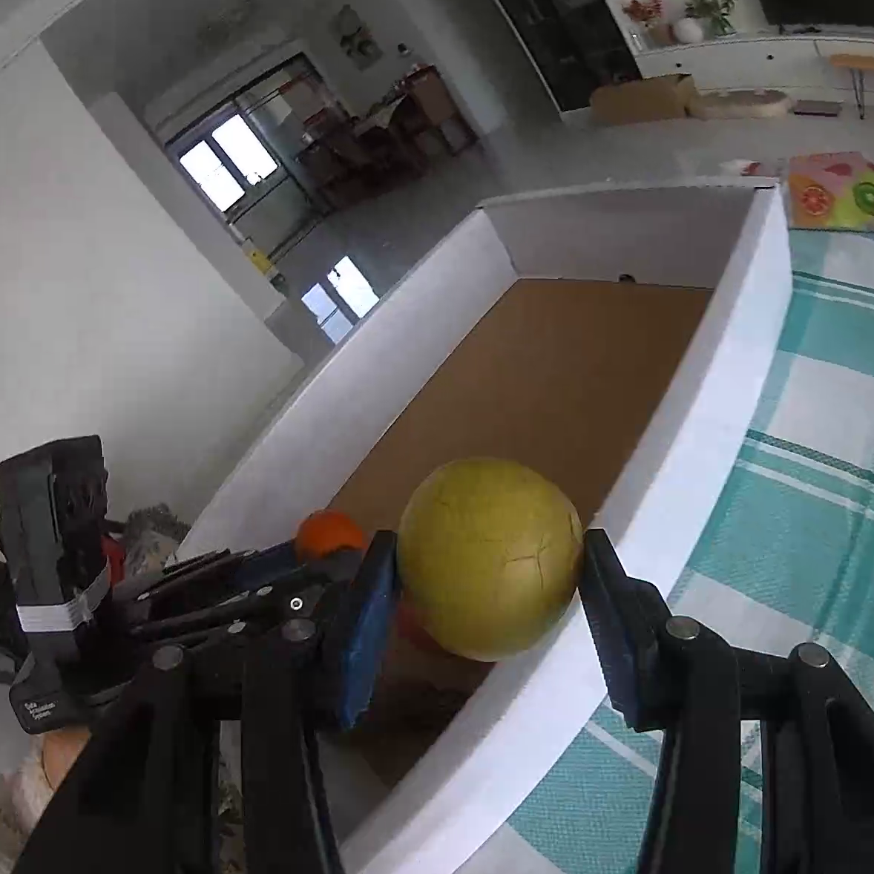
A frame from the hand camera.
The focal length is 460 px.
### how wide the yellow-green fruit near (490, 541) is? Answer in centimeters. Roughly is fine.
I'd estimate 4 cm.

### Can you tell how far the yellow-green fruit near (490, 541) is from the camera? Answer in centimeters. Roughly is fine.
It's about 10 cm away.

